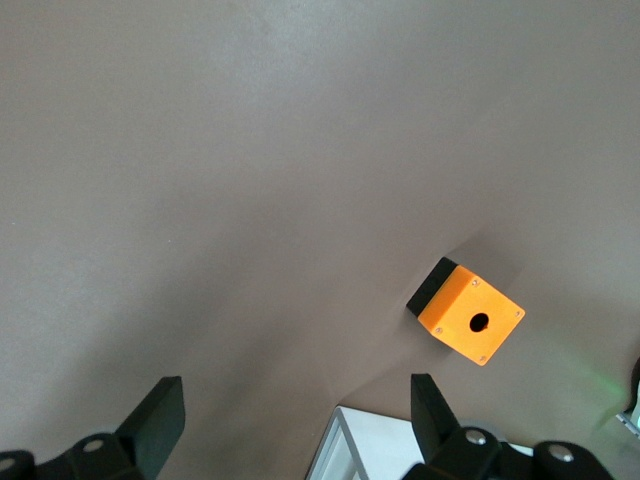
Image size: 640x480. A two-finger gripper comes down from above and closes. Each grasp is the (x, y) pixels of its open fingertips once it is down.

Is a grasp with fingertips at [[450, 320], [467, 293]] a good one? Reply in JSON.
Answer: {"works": false, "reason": "too_narrow"}

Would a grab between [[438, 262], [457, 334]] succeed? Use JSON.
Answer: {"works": false, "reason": "finger_hits_object"}

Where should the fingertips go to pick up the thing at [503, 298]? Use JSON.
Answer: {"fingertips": [[441, 344], [488, 275]]}

